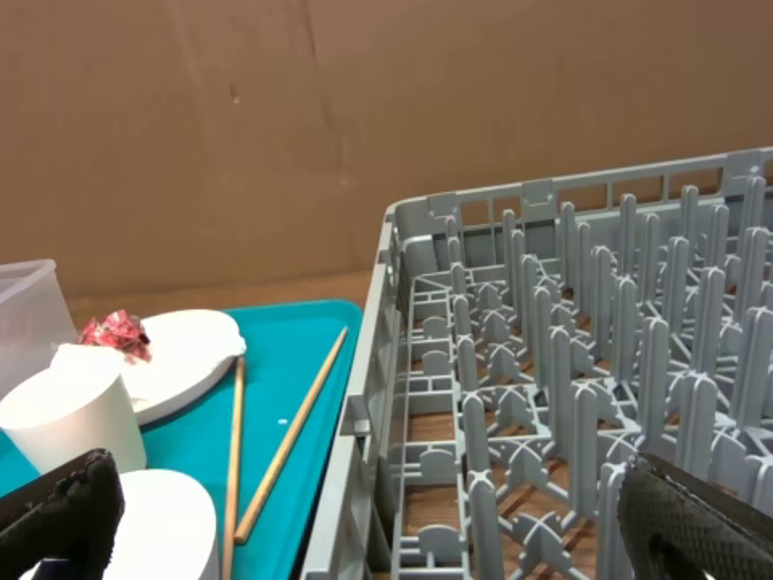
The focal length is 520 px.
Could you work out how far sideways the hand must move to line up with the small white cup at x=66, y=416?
182 millimetres to the left.

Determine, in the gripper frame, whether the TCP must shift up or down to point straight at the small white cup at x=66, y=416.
Down.

